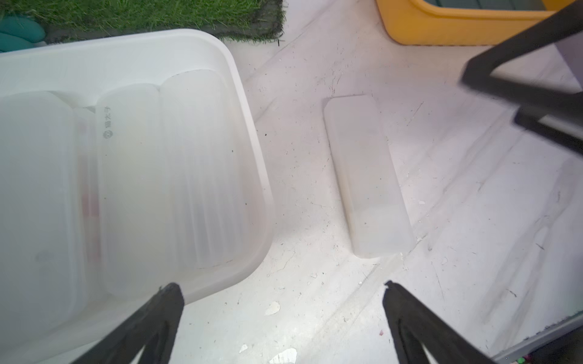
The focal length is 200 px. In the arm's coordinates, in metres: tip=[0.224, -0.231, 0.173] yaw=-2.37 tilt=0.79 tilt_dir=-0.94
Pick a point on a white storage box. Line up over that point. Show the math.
White storage box: pixel (249, 126)
Where the gripper would land: (269, 268)
Gap right in the picture ≈ -0.026 m
Gap up in the picture ≈ 0.126 m
Picture right, in the arm's axes = (cos(yaw), sin(yaw)) = (cos(-2.37), sin(-2.37)) = (-0.717, -0.697)
Picture up, in the arm's axes = (-sin(yaw), cos(yaw)) = (0.697, -0.717)
Move = gap right × picture right + gap up × picture up = -0.026 × (-0.717, -0.697) + 0.126 × (0.697, -0.717) = (0.106, -0.072) m
Goal = tip + move = (0.224, -0.231) + (0.106, -0.072) = (0.330, -0.303) m
Distance to move = √(0.106² + (-0.072)²) = 0.128 m
Lined up before the move (within 0.02 m)? 0.128 ≥ 0.02, so no
